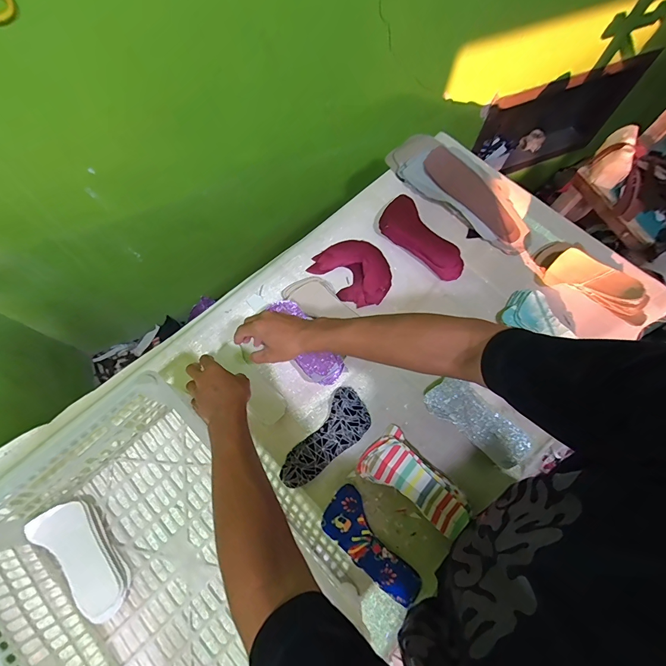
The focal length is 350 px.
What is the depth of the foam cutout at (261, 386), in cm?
62.7
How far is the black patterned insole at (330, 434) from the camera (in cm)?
60.0
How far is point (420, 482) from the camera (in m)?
0.55
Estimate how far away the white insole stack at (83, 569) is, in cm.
52.5
